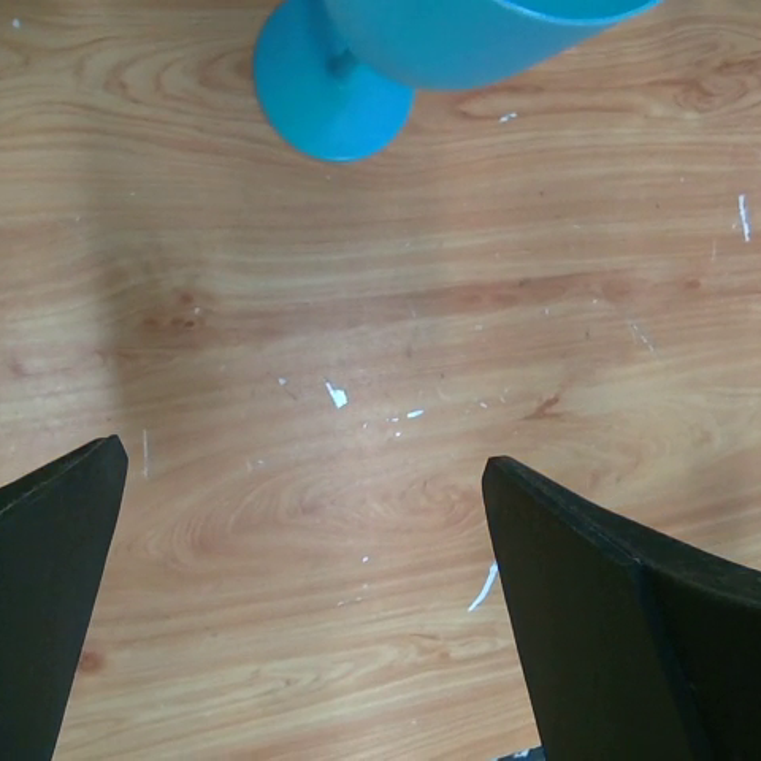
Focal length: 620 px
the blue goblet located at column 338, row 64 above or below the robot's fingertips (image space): above
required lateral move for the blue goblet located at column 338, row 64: right
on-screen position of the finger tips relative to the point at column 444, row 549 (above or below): above
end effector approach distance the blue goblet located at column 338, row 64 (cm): 20.3
